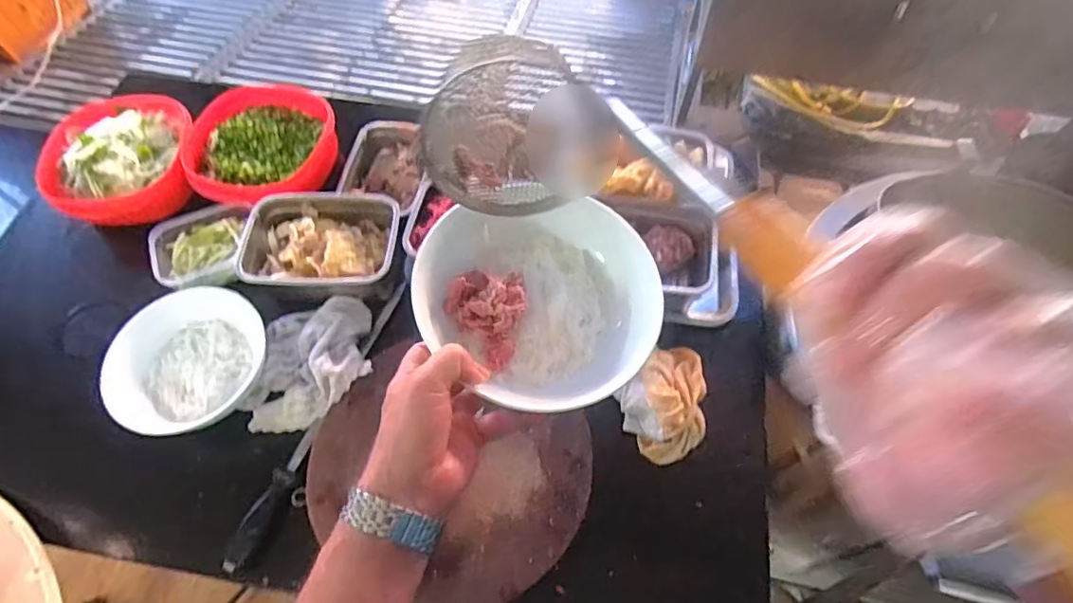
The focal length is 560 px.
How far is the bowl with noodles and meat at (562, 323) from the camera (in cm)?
46.3
